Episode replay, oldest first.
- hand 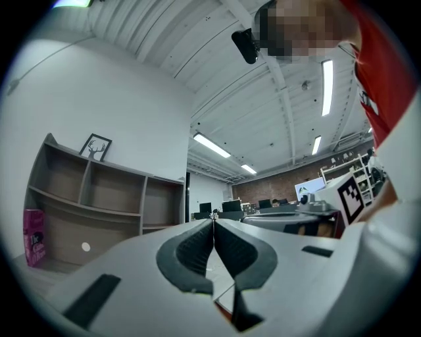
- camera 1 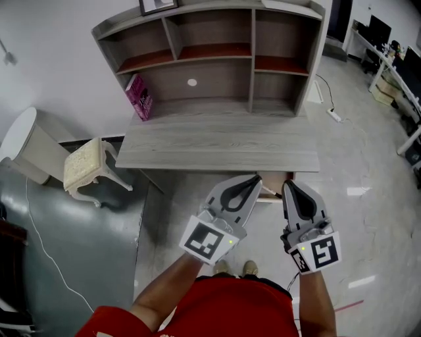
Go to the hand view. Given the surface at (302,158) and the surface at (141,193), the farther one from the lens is the surface at (302,158).
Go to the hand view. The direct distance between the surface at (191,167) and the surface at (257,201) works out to 3.5 m.
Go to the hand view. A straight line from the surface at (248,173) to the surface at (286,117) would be 3.2 m long.
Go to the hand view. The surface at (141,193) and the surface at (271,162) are 4.7 m apart.
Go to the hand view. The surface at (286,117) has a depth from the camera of 1.9 m.
